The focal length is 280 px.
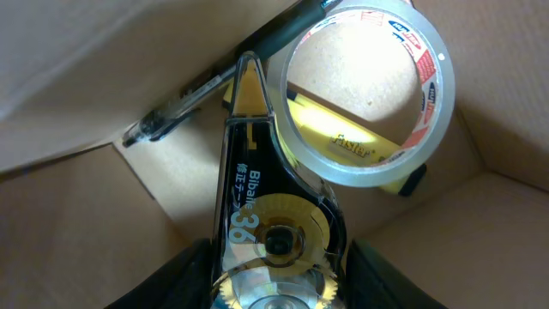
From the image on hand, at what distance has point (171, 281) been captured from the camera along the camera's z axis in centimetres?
6.4

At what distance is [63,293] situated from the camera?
9.5 centimetres

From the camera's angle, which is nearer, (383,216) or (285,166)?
(285,166)

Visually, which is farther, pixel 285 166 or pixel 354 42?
pixel 354 42

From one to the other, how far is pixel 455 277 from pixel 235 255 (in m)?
0.095

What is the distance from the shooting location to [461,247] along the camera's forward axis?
12.7cm

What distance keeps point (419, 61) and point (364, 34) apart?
0.104 ft

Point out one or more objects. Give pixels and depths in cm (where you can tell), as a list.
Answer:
- black pen [215, 81]: 13.1 cm
- clear tape roll [343, 167]
- clear correction tape dispenser [258, 224]
- yellow marker [334, 124]: 14.5 cm

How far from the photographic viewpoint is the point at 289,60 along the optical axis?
12.8cm

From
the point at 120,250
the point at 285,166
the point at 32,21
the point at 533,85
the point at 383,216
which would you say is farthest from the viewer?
the point at 383,216

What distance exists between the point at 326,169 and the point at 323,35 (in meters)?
0.071

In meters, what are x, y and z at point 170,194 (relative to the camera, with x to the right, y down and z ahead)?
(-0.064, 0.024, 0.168)

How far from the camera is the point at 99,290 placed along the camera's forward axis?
10.8 centimetres

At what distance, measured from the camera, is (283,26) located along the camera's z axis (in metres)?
0.114

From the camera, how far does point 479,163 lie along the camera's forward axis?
6.40 inches

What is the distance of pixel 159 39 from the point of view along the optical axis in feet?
0.244

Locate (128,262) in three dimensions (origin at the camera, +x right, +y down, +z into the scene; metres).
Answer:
(-0.068, 0.049, 0.127)

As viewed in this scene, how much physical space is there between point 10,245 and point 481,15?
7.42 inches
